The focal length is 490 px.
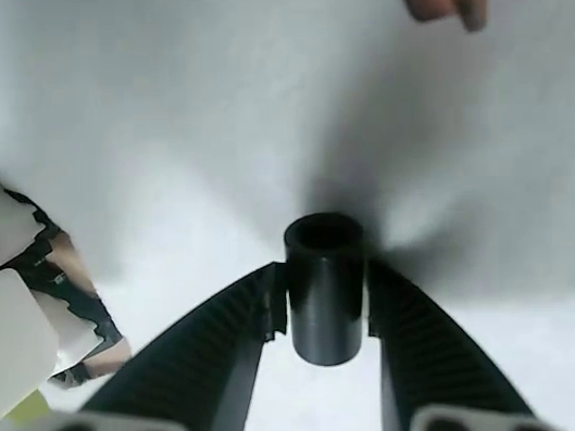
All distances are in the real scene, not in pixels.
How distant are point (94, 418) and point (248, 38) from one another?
0.281ft

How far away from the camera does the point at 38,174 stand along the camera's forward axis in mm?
194

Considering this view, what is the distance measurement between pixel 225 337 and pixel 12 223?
0.142 metres

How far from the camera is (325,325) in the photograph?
127mm

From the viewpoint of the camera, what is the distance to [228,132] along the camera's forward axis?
5.36 inches

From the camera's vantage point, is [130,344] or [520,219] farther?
[130,344]

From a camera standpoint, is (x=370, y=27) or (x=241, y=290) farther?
(x=241, y=290)

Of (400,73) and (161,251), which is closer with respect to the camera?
(400,73)

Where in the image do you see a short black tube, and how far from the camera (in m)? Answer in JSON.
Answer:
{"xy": [327, 290], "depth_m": 0.120}

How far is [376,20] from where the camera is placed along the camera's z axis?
0.100 m

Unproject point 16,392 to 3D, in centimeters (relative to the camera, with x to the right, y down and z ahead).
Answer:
(-9.7, 6.4, 18.3)

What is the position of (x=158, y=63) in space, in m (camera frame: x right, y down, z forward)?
(-0.035, -0.041, 0.136)

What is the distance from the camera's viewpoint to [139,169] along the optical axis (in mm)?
164

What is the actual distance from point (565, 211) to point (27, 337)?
0.613 feet

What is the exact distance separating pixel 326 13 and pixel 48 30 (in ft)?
0.302

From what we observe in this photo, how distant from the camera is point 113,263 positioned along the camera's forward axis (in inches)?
7.91

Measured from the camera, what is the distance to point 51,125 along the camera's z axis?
17.4cm

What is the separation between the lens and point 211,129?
13.9 cm
